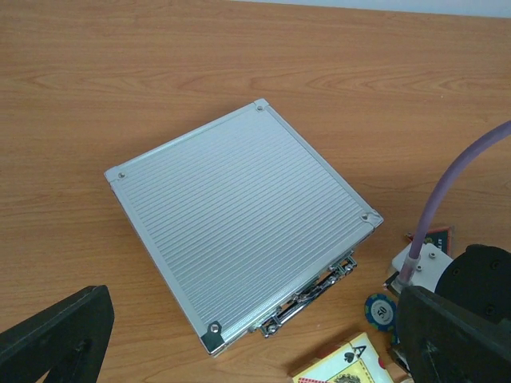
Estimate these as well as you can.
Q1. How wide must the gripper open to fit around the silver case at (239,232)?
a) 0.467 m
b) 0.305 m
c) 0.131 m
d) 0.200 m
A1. d)

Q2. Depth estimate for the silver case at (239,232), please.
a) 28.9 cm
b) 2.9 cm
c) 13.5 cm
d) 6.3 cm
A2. a)

